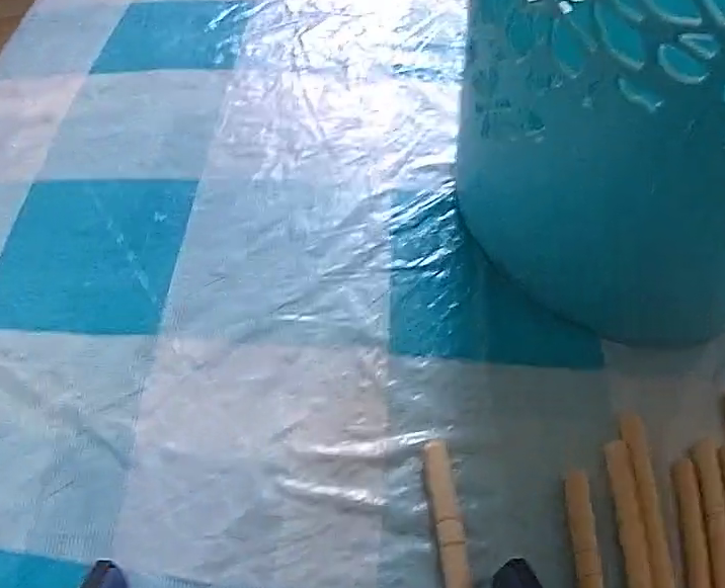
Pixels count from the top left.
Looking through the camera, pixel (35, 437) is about 128mm away.
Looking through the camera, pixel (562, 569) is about 119mm away.
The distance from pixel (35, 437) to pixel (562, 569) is 123mm.
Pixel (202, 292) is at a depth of 155mm.
